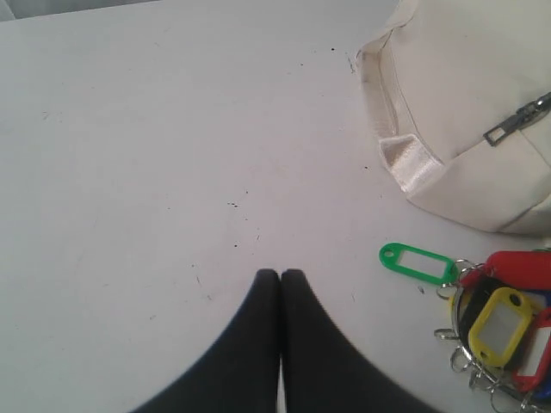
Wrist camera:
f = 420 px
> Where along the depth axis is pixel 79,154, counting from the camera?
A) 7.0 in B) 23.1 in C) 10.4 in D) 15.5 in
D
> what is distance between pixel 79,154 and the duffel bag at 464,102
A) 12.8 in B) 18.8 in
A
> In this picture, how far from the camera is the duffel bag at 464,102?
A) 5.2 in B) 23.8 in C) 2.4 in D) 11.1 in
D
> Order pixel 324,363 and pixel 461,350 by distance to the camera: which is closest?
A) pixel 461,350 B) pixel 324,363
B
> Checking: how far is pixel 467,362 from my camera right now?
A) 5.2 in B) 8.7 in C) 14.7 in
B
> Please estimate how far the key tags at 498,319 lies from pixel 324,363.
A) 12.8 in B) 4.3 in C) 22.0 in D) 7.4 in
D
